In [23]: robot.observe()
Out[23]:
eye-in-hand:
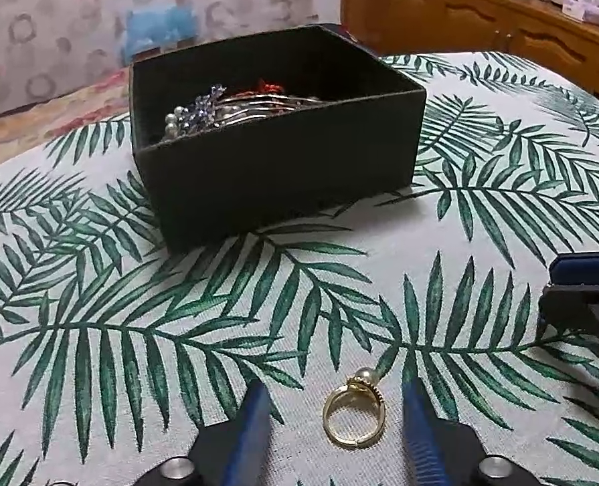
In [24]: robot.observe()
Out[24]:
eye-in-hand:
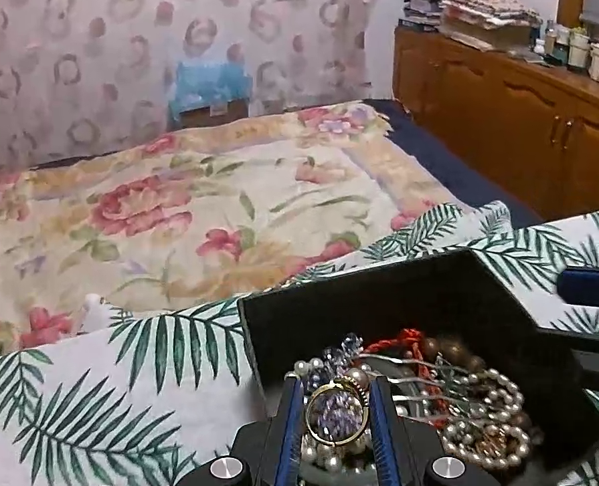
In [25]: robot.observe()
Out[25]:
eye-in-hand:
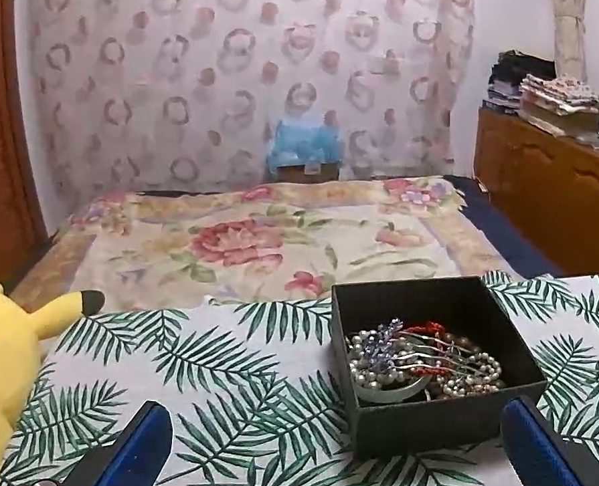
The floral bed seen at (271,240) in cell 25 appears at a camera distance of 116 cm.
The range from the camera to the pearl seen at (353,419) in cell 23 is 13 cm.
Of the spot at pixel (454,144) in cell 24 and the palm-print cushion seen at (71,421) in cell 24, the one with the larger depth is the spot at pixel (454,144) in cell 24.
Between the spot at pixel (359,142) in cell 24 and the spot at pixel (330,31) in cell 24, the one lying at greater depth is the spot at pixel (330,31) in cell 24.
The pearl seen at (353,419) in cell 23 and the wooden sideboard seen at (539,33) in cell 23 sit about 141 cm from each other.
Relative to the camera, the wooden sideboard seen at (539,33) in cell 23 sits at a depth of 105 cm.
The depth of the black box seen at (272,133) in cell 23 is 16 cm.
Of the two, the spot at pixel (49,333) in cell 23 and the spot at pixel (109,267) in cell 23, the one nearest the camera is the spot at pixel (49,333) in cell 23.
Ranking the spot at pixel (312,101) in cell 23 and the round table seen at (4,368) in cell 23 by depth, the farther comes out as the spot at pixel (312,101) in cell 23.
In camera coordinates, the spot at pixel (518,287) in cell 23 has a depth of 16 cm.
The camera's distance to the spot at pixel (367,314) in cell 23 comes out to 16 cm.
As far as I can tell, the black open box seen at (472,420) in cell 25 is 23 cm from the camera.
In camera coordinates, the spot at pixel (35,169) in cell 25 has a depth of 197 cm.
